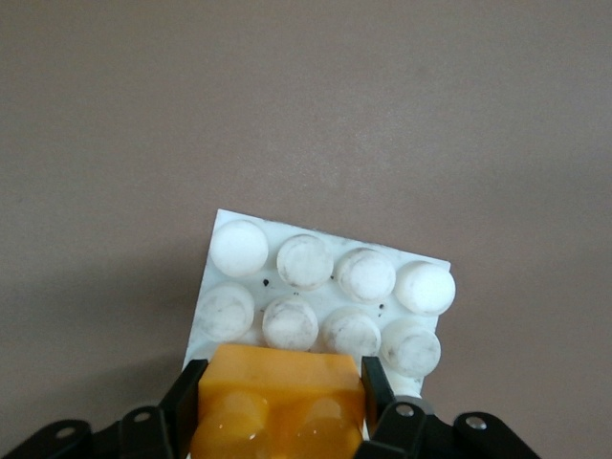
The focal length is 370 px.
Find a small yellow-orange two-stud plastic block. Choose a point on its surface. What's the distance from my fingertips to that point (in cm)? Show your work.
Where the fingertips would meet: at (285, 373), depth ≈ 16.4 cm
Small yellow-orange two-stud plastic block: at (279, 402), depth ≈ 13.6 cm
Ahead = object depth − fingertip depth = 13.6 − 16.4 = -2.8 cm
Right of the fingertips ≈ 0.0 cm
Down from the fingertips ≈ 0.0 cm
Straight-line distance = √(ahead² + right² + down²) = √((-2.8)² + 0.0² + 0.0²) = 2.8 cm
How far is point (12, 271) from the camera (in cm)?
18.1
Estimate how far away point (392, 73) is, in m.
0.20
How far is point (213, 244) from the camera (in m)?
0.17
